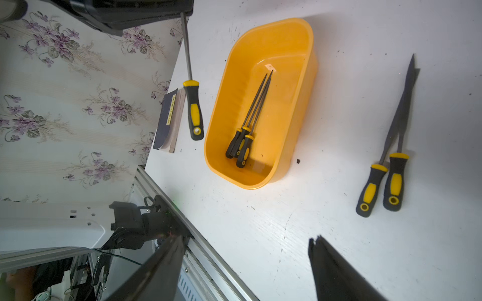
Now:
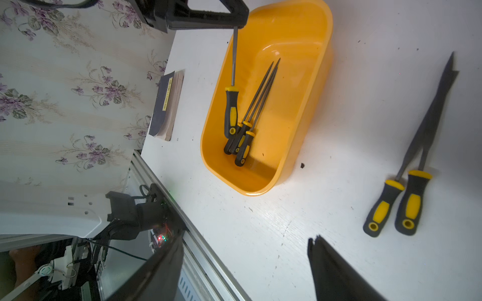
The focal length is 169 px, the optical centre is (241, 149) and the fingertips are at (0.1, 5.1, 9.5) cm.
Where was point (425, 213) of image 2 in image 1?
[407, 189]
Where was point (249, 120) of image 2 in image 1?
[248, 125]
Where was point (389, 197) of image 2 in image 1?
[375, 179]
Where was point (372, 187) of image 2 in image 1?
[361, 173]
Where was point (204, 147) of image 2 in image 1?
[207, 150]
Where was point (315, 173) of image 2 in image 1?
[310, 166]
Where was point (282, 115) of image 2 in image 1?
[277, 119]
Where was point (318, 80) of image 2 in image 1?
[305, 84]
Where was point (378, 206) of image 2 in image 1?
[367, 188]
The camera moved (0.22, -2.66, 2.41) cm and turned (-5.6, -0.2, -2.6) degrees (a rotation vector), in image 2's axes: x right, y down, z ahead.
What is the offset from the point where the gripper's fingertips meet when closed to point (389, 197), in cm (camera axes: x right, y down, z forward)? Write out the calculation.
In image 1: (375, 179)
Lens distortion: small
Corrected for the turn = (375, 179) rotated by (5.6, 0.2, 2.6) degrees = (373, 168)
Disparity in y = 168 − 197 = -29 px
Pixels from centre = 168 − 149 = 19 px
Depth = (focal length × move down − pixels from centre × move ahead) ÷ disparity = (169 × (-2.66) − 19 × 2.41) ÷ (-29) = (-449.54 − 45.79) ÷ (-29) = -495.33 ÷ (-29) = 17.1 cm
Right of the camera ≈ 15.0 cm
Down from the camera ≈ 4.5 cm
Offset = (right, down, depth) − fingertips = (15.0, 4.5, 17.1) − (0.1, 5.1, 9.5) = (14.9, -0.6, 7.6) cm
Between the fingers? no
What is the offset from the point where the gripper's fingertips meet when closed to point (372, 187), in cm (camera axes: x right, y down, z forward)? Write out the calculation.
In image 1: (361, 173)
Lens distortion: small
Corrected for the turn = (361, 173) rotated by (5.6, 0.2, 2.6) degrees = (360, 162)
Disparity in y = 162 − 187 = -25 px
Pixels from centre = 162 − 149 = 13 px
Depth = (focal length × move down − pixels from centre × move ahead) ÷ disparity = (169 × (-2.66) − 13 × 2.41) ÷ (-25) = (-449.54 − 31.33) ÷ (-25) = -480.87 ÷ (-25) = 19.2 cm
Right of the camera ≈ 14.9 cm
Down from the camera ≈ 4.0 cm
Offset = (right, down, depth) − fingertips = (14.9, 4.0, 19.2) − (0.1, 5.1, 9.5) = (14.8, -1.1, 9.7) cm
Between the fingers? no
